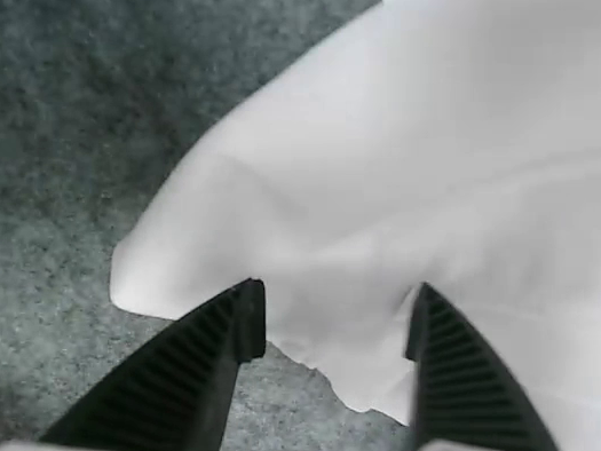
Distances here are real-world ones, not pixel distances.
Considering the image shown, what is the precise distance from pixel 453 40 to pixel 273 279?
7.0 cm

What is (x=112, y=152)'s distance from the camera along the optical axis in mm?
126

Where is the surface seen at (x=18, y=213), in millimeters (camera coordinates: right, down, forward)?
(-72, -3, 133)

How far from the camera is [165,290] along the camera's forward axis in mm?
133

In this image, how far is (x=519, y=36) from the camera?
10.6 cm

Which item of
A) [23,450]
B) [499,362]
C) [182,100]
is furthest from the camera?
[182,100]

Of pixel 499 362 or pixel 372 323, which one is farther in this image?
pixel 372 323

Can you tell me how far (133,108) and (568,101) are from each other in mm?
97

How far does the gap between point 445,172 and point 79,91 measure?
86 millimetres

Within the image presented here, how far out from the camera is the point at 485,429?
0.082m

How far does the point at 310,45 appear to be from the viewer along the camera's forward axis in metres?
0.114

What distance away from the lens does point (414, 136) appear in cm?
11.4

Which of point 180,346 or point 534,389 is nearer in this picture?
point 180,346

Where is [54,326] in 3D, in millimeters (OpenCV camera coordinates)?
(-70, 29, 149)

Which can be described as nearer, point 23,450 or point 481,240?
point 23,450

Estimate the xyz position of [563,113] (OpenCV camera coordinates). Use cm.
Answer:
(5.7, -2.4, 11.1)

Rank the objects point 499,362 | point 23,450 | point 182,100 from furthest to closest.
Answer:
1. point 182,100
2. point 499,362
3. point 23,450

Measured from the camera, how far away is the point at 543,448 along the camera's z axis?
78mm

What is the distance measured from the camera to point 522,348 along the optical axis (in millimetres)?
131

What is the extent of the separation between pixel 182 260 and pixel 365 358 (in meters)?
0.056

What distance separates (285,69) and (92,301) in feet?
0.276

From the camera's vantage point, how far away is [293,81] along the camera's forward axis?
0.383 feet
